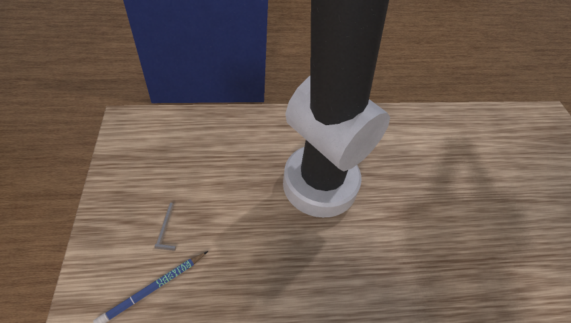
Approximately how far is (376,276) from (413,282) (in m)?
0.045

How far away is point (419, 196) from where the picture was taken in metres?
0.554

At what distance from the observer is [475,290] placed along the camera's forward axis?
473mm

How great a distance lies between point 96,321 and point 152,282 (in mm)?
66

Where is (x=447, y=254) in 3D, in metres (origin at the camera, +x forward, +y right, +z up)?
(0.500, 0.213, -0.122)

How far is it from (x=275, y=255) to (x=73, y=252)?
245 mm

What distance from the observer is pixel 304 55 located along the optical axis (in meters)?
2.021

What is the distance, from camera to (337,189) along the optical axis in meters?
0.508

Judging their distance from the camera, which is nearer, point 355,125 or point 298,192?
point 355,125

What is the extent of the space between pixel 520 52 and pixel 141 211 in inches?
93.67

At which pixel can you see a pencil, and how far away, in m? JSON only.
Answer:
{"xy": [147, 290], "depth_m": 0.434}

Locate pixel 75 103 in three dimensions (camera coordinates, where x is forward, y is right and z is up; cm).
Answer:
(168.2, -92.6, 25.4)

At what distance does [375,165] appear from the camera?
584 mm

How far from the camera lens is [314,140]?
426mm

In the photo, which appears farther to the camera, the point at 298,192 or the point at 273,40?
the point at 273,40

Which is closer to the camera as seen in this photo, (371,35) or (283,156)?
(371,35)

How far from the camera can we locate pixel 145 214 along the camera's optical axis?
0.503 m

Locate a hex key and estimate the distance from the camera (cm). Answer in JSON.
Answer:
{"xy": [163, 231], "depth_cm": 48.5}

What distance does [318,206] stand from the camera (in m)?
0.495
